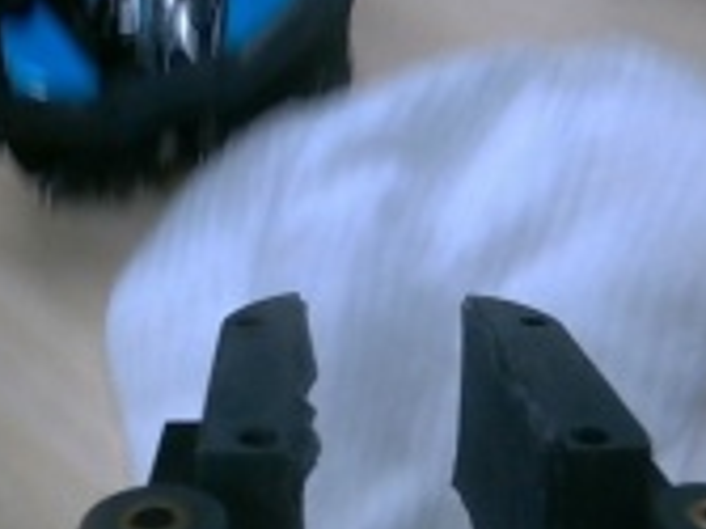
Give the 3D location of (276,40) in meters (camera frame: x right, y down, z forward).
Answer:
(-0.012, -0.036, 0.149)

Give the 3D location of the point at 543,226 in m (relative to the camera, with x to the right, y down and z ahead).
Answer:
(0.027, -0.005, 0.132)

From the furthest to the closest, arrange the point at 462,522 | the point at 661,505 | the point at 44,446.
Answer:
the point at 44,446
the point at 462,522
the point at 661,505

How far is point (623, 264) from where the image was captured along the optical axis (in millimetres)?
131

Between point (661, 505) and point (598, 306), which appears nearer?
point (661, 505)

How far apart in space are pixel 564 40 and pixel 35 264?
0.357 feet

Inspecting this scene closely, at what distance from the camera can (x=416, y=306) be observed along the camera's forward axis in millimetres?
123

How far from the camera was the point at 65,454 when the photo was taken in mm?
144

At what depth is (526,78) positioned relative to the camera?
6.42 inches

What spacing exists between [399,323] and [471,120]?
0.149 feet

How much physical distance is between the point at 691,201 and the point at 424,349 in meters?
0.049

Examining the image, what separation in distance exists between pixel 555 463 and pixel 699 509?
1.0cm

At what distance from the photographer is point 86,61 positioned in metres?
0.156

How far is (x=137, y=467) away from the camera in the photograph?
0.139m

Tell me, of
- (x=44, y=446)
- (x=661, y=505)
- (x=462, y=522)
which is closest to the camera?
(x=661, y=505)

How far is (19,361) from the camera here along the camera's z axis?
0.156 meters

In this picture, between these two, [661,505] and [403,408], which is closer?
[661,505]

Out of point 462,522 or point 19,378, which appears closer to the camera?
point 462,522

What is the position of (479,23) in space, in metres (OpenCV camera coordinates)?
(0.025, -0.048, 0.187)

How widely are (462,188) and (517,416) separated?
0.067m

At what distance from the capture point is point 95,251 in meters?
0.167

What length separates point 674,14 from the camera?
18.1 centimetres
